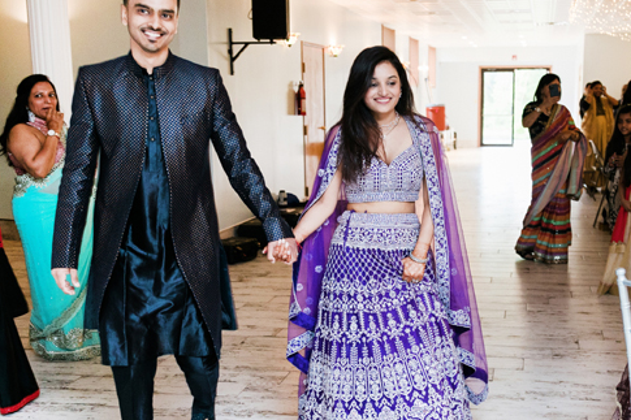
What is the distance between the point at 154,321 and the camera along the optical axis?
2.55 m

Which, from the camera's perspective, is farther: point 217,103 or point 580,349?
point 580,349

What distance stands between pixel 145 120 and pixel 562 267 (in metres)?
4.91

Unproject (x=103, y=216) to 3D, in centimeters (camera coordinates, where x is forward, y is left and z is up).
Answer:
(249, 64, -2)

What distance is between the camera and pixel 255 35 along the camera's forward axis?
8197 mm

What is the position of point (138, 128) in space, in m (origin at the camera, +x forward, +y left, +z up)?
(2.48, 0.53, 0.24)

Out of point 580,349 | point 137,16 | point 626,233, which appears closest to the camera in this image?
point 137,16

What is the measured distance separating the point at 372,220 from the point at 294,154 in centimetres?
828

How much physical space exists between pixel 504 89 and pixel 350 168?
21.9m

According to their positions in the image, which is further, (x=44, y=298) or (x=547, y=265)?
(x=547, y=265)

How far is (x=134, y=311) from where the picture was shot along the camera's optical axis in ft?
8.27

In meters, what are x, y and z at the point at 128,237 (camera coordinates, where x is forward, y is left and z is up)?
(2.51, 0.57, -0.09)

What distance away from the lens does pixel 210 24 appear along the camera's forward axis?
26.7 feet

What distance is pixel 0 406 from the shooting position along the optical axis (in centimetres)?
367

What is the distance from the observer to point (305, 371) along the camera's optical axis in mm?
2966

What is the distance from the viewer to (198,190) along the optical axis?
2591 millimetres

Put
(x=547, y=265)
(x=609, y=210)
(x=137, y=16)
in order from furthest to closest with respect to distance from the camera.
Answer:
(x=609, y=210)
(x=547, y=265)
(x=137, y=16)

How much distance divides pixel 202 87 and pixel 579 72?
2029cm

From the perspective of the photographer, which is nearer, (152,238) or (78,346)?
(152,238)

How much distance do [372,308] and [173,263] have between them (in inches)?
26.1

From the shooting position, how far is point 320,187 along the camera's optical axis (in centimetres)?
290

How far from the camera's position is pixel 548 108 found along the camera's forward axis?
6655mm

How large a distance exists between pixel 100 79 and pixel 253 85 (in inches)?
271
